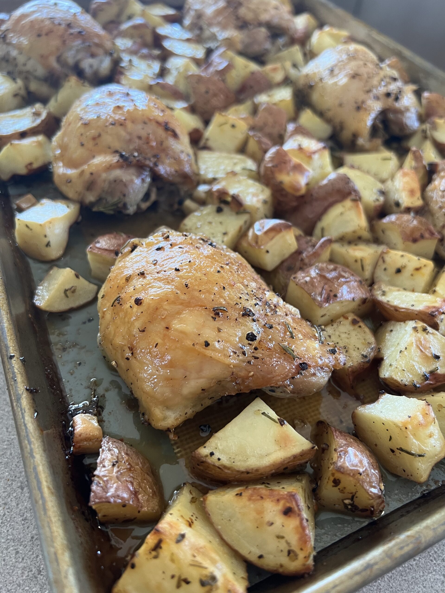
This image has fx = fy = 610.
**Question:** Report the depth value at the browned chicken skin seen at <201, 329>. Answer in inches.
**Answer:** ~10.4 inches

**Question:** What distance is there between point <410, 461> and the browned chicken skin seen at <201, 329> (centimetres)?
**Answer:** ~10.5 centimetres

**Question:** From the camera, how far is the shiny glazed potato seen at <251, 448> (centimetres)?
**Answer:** ~25.1 centimetres

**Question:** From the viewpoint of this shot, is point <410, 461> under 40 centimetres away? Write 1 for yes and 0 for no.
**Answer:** 1

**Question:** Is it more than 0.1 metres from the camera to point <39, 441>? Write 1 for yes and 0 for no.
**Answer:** 1

